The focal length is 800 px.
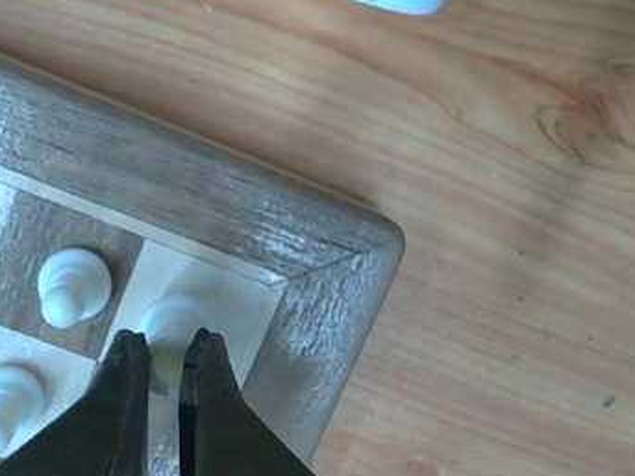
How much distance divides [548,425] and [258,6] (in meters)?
0.133

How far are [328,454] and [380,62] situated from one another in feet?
0.337

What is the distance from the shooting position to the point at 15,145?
0.163 metres

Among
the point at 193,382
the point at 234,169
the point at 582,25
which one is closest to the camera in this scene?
the point at 193,382

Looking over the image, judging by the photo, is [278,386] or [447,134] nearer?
[278,386]

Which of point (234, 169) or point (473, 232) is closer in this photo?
point (234, 169)

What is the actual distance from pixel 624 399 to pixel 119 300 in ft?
0.453

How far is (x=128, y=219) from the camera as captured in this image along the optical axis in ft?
0.556

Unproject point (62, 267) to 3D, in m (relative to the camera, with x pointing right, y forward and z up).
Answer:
(-0.054, 0.163, -0.006)

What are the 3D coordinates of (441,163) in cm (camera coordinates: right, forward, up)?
(3.0, 20.4, 1.8)

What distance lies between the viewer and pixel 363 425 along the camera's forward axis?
21.4cm

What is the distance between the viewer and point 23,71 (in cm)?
16.2

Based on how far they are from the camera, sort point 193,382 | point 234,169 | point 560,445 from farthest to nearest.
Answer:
point 560,445 → point 234,169 → point 193,382

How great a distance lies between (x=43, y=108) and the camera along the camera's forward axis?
162 millimetres

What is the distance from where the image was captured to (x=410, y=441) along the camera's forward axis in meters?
0.217

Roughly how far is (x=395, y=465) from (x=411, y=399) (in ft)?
0.063

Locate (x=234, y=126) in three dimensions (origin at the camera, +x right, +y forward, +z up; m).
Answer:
(-0.021, 0.194, 0.027)

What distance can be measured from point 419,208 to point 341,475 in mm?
74

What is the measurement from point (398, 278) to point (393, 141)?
0.035 meters

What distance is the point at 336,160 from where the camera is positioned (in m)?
0.200

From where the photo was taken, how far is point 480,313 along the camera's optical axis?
0.699 feet

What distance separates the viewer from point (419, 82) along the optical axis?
0.199 meters

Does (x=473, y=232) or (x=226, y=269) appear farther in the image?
(x=473, y=232)
